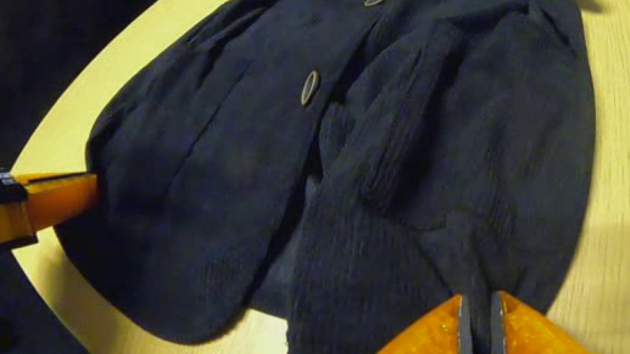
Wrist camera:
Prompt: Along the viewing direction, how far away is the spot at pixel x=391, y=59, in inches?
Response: 8.4

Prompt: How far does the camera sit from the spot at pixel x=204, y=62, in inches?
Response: 12.1

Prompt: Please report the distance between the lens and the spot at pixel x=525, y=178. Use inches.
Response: 6.2

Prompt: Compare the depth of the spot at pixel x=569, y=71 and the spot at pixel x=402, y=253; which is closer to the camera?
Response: spot at pixel x=402, y=253

